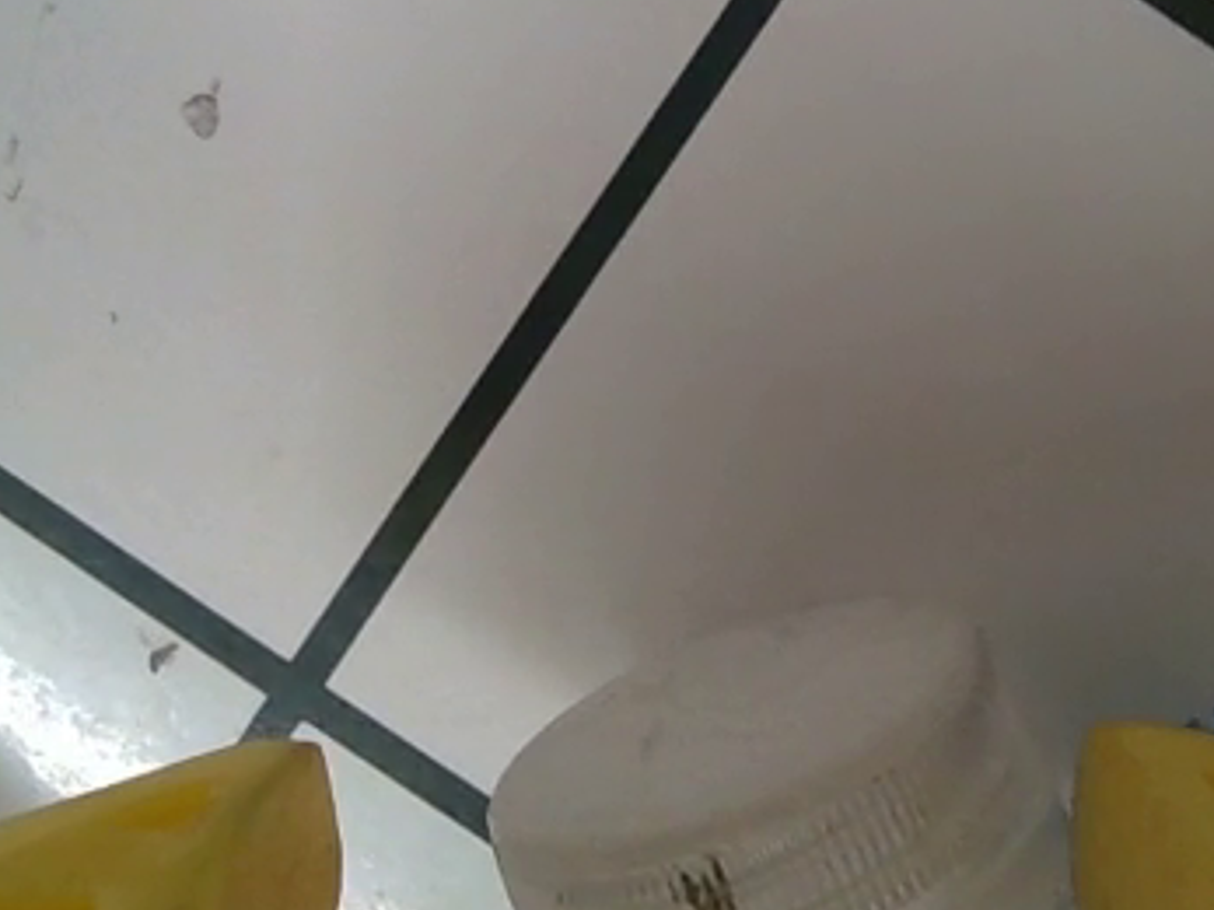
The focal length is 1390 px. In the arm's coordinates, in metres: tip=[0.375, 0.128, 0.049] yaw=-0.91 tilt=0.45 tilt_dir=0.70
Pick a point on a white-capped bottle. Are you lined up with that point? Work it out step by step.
White-capped bottle: pixel (757, 789)
Going straight down, the gripper lands at: (697, 804)
Offset right in the picture ≈ 0.005 m
Offset up in the picture ≈ 0.003 m
Picture right, in the arm's axes = (cos(yaw), sin(yaw)) = (cos(-0.91), sin(-0.91)) = (0.614, -0.790)
Picture up, in the arm's axes = (-sin(yaw), cos(yaw)) = (0.790, 0.614)
Move = offset right × picture right + offset up × picture up = 0.005 × (0.614, -0.790) + 0.003 × (0.790, 0.614) = (0.005, -0.002) m
Target = tip + move = (0.375, 0.128) + (0.005, -0.002) = (0.380, 0.126) m
Distance to move = √(0.005² + (-0.002)²) = 0.005 m
Lined up (within 0.02 m)? 0.005 < 0.02, so yes
